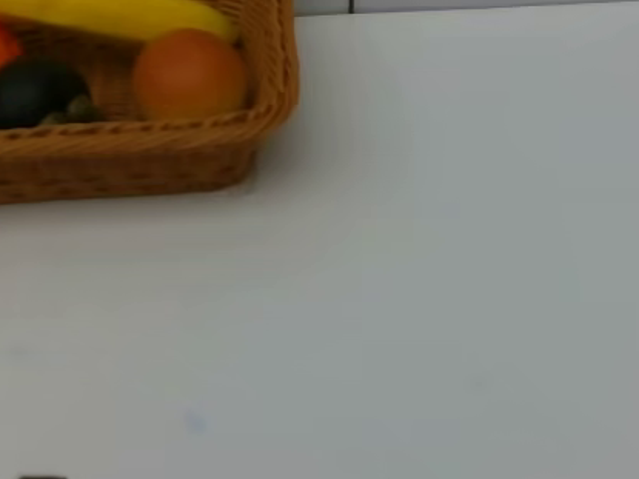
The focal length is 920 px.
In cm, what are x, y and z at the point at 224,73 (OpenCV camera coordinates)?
(-5.3, -9.2, 52.6)

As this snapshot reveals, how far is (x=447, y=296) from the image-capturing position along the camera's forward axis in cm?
48.8

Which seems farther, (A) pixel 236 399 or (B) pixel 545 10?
(B) pixel 545 10

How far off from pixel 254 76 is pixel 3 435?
0.840 feet

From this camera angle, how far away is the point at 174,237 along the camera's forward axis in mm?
525

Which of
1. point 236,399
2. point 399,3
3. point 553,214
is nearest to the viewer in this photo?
point 236,399

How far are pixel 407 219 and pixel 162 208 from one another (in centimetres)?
14.1

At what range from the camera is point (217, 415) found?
44.1cm

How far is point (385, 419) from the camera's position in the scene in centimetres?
43.5

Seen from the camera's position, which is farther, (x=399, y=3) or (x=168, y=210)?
(x=399, y=3)

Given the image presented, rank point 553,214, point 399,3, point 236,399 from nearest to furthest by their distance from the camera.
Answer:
point 236,399 < point 553,214 < point 399,3

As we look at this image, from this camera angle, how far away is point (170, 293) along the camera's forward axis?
495 millimetres

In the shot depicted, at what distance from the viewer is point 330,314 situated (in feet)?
1.580

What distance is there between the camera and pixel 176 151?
1.609 feet

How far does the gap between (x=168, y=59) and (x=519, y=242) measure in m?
0.220

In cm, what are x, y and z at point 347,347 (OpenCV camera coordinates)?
(1.4, 5.5, 46.7)

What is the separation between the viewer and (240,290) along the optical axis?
0.496 m

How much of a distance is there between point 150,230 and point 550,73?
0.943 feet

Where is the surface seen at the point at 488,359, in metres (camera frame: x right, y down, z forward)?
(0.085, 0.060, 0.458)

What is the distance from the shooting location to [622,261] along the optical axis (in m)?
0.501

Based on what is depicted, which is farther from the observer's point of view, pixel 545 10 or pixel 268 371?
pixel 545 10

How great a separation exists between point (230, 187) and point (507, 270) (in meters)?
0.170

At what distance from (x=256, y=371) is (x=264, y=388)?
0.011 meters
